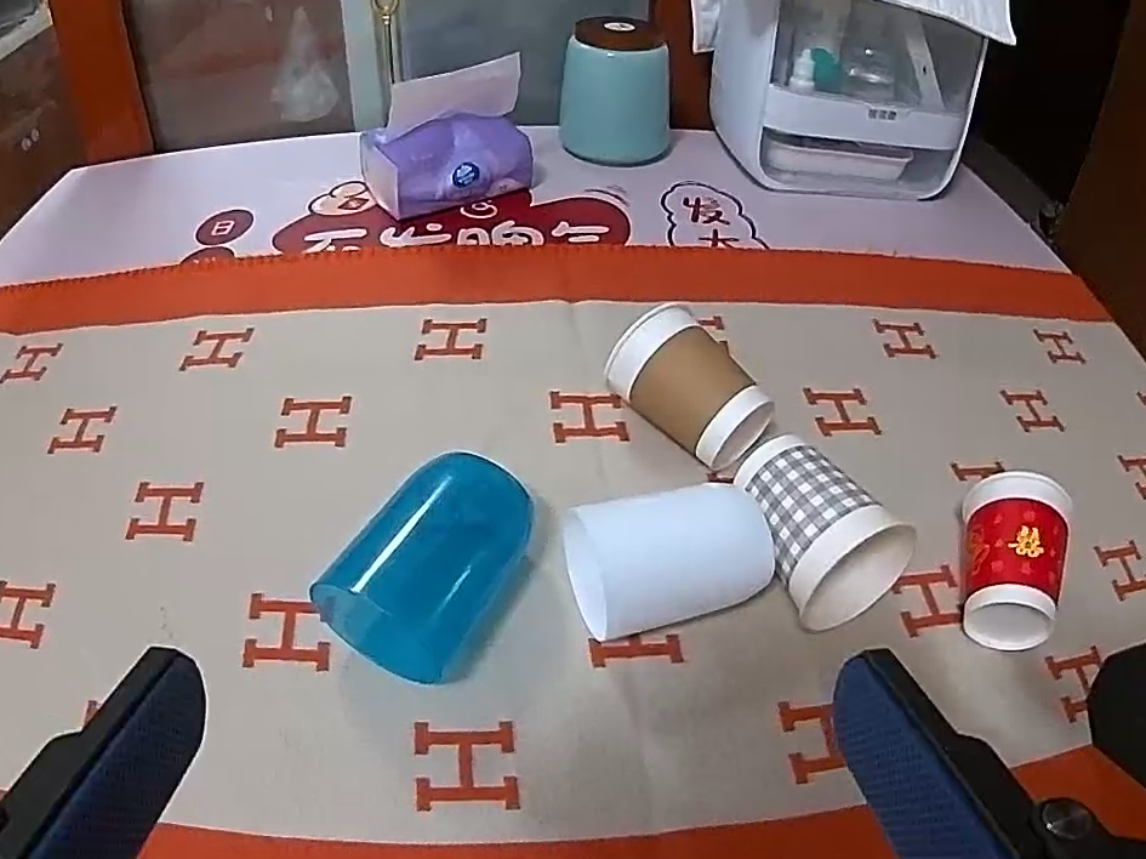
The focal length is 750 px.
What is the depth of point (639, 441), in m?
0.445
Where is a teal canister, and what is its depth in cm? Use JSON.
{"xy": [620, 62], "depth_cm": 62.1}
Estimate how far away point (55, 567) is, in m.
0.378
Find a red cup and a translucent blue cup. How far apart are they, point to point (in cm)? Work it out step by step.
Red cup: at (1016, 511), depth: about 32.7 cm
Translucent blue cup: at (438, 561), depth: about 33.2 cm
Difference in the image plane: about 29.9 cm
Depth difference = 33.2 - 32.7 = 0.5 cm
Straight-line distance = sqrt(difference in the image plane^2 + depth difference^2) = sqrt(29.9^2 + 0.5^2) = 29.9 cm
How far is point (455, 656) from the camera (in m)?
0.332
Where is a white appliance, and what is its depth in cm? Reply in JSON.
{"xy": [849, 18], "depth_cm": 55.6}
